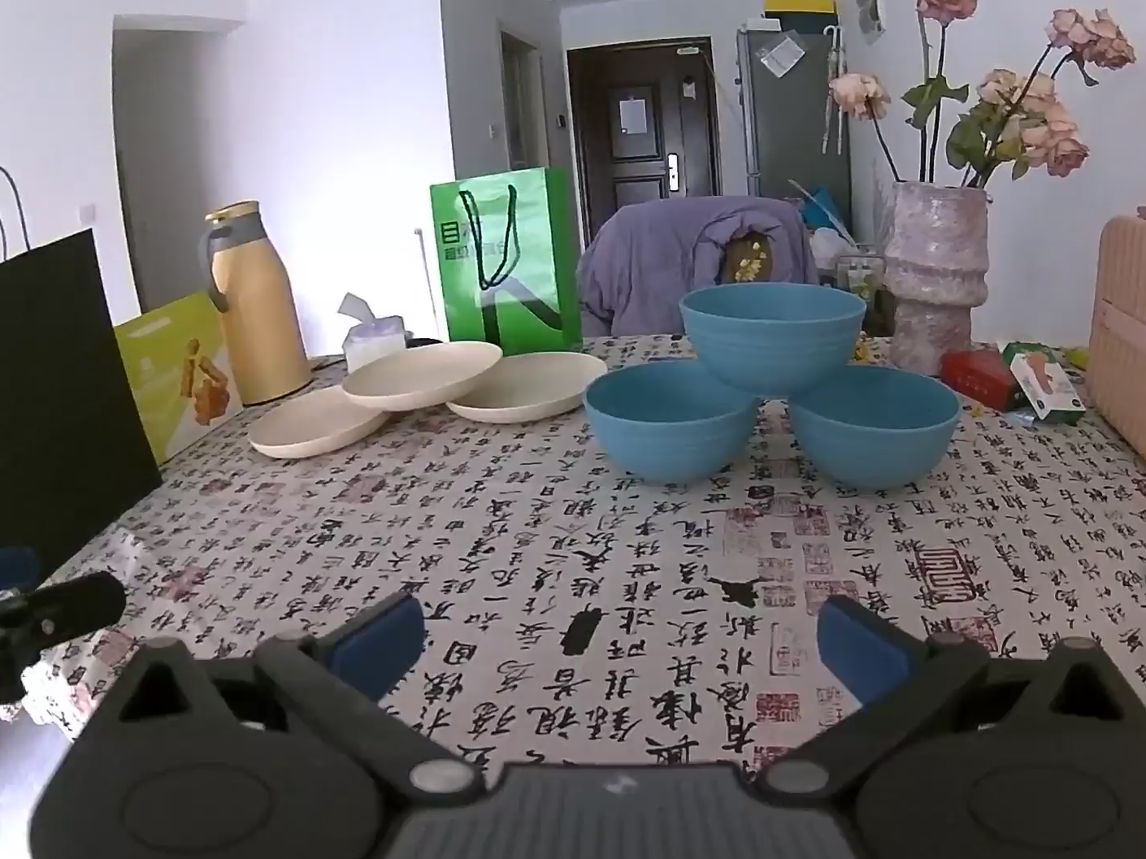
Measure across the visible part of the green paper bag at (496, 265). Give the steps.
Physical size ≈ 20.5 cm
Edges: (439, 272), (576, 256)
Size in pixels = √((576 − 439)² + (272 − 256)²) = 138 px
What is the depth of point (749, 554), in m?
0.435
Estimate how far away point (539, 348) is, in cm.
86.7
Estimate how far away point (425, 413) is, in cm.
75.0
